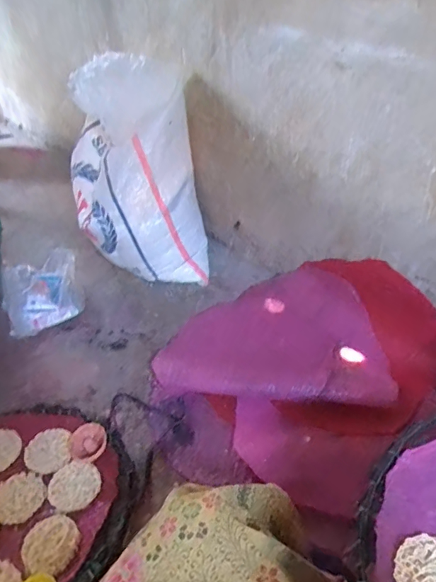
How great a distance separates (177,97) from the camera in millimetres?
961

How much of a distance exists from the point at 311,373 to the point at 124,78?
701mm

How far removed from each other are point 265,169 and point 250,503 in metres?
0.66

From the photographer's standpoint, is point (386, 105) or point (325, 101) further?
point (325, 101)

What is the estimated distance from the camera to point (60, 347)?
0.93 metres

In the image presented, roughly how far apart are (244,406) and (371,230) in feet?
1.26

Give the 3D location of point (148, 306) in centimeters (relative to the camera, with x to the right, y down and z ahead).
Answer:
(-15.6, 3.4, 99.5)

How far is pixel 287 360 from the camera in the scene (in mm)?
820

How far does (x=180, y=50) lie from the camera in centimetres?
91.9

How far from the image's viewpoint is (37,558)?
60.9 centimetres

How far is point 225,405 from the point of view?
77.8 cm

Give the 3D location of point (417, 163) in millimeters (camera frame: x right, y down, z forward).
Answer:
(305, -196, 680)

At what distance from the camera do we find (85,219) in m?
0.98

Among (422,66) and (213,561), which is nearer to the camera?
(213,561)

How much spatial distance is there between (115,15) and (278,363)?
0.86 meters

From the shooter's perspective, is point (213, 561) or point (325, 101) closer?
point (213, 561)

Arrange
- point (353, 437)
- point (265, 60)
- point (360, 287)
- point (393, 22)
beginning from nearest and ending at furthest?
point (393, 22) → point (353, 437) → point (265, 60) → point (360, 287)

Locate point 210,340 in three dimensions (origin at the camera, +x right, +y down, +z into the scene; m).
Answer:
(-0.015, 0.100, 0.900)

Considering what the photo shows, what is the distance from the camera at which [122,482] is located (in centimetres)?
69.5

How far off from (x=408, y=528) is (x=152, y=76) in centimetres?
91.0

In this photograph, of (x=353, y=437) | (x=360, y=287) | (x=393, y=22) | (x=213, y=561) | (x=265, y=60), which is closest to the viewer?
(x=213, y=561)

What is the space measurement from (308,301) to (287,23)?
53.1 cm

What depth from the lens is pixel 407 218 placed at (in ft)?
2.41
